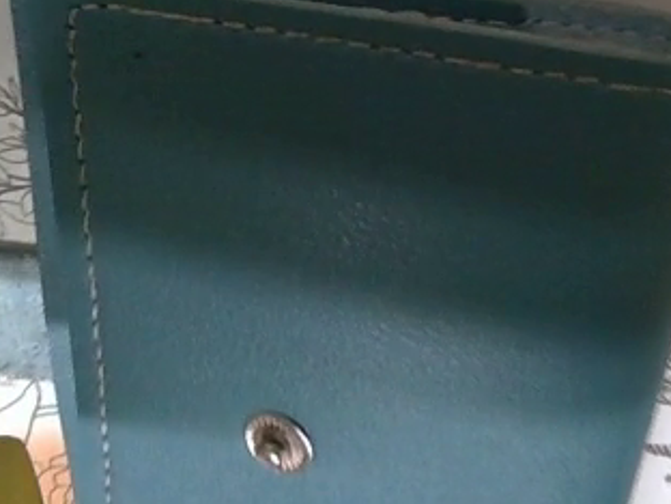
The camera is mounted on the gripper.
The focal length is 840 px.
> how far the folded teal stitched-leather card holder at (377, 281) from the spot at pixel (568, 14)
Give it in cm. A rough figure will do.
Around 4 cm.
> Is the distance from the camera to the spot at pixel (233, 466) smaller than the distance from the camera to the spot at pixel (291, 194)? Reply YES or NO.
NO
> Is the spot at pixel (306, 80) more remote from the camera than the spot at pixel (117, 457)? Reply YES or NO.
NO
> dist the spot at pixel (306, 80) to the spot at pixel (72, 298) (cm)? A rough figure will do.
~4 cm
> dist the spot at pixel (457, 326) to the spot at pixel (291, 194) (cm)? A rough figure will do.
2 cm or so.
